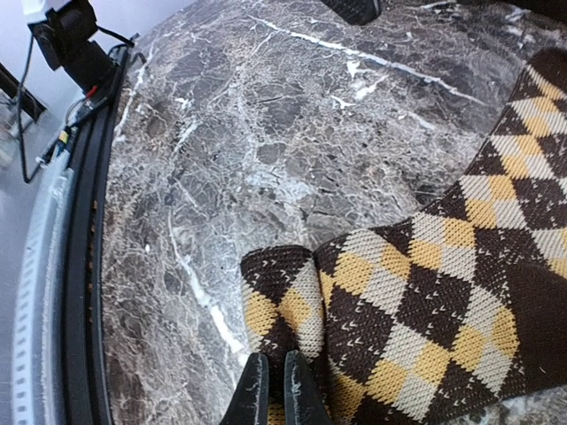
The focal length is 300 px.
In the wrist camera frame, the gripper points at the brown checked sock by going up.
The TCP must translate sideways to align with the brown checked sock, by 5.2 centimeters to the right.
